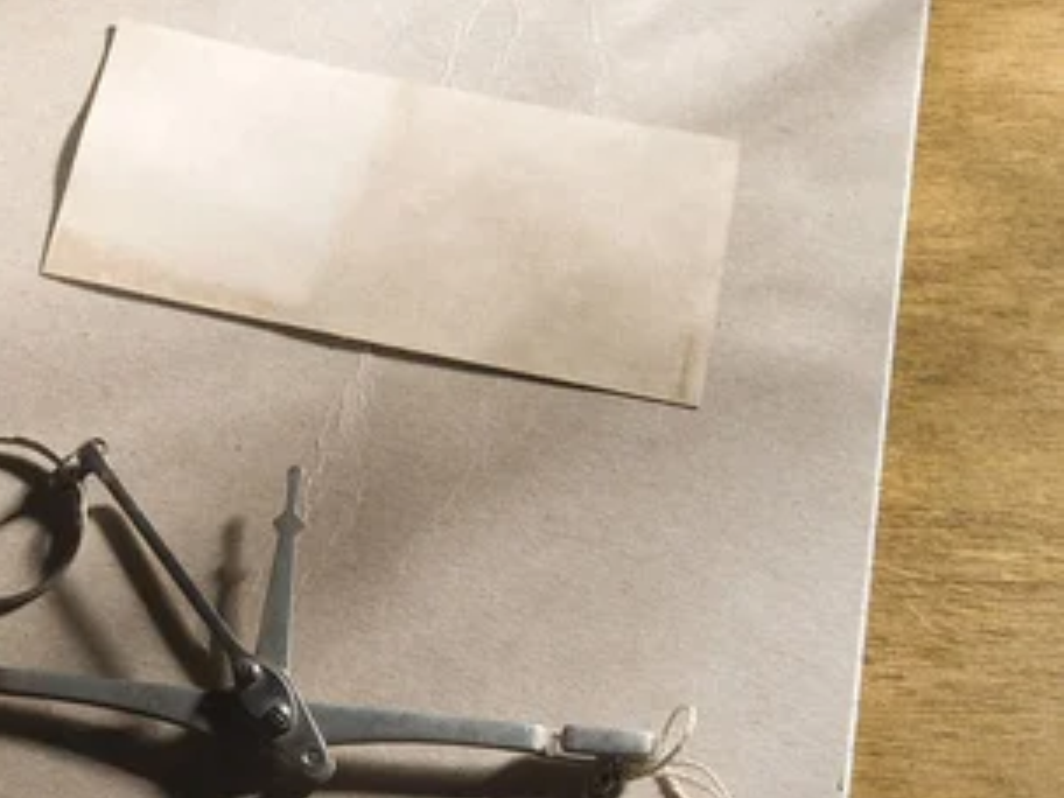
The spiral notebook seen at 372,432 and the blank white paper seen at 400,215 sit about 1.9 inches from each other.
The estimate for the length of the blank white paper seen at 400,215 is 5.2 inches.
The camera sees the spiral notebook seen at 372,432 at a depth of 30.0 inches.
